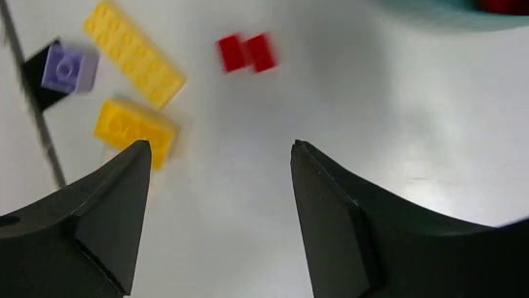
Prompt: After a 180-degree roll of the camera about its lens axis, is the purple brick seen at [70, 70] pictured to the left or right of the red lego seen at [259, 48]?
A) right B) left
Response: A)

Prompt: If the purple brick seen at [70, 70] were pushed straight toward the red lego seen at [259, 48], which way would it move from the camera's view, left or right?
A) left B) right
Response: B)

